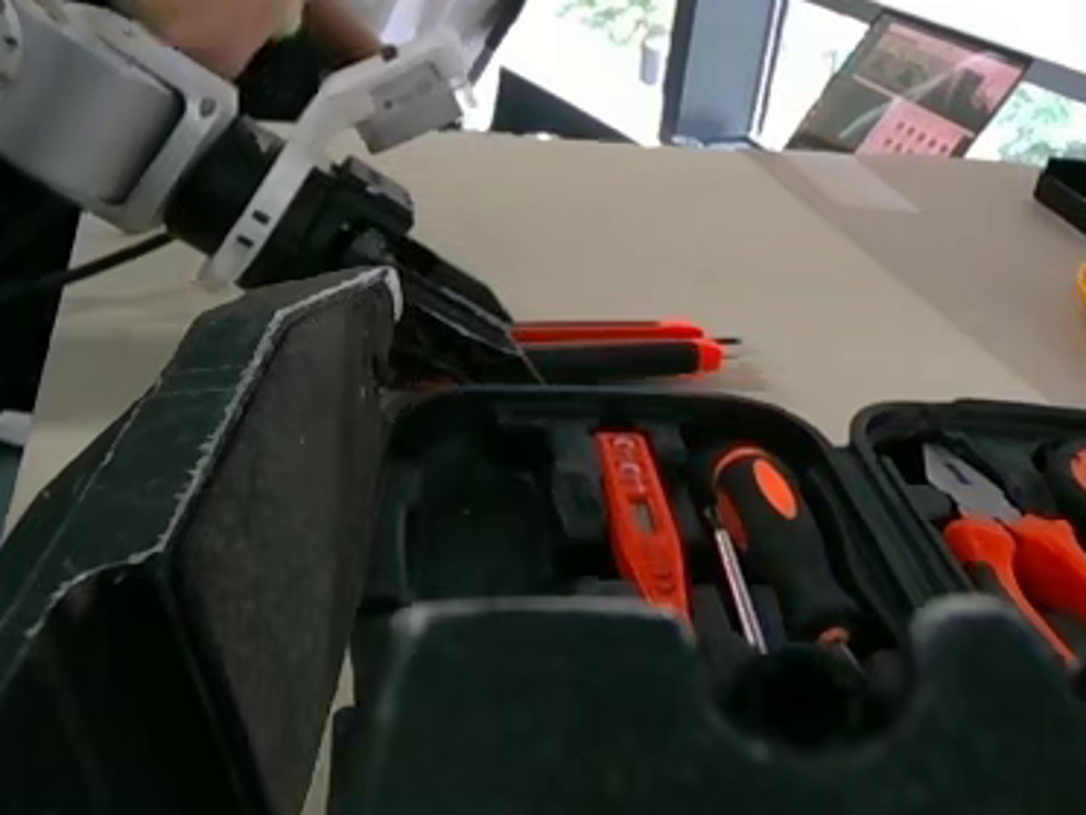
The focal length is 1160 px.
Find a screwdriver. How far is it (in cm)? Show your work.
Pixel: (766, 515)
Edge pixels: (756, 566), (819, 529)
Span in pixels = √((819 − 756)² + (566 − 529)²) = 73 px
Physical span ≈ 2.2 cm
Depth = focal length × physical span ÷ span in pixels = 1160 × 2.2 ÷ 73 = 35.0 cm
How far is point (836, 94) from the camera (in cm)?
129.0
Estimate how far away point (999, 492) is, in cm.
37.7
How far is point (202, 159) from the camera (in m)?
0.372
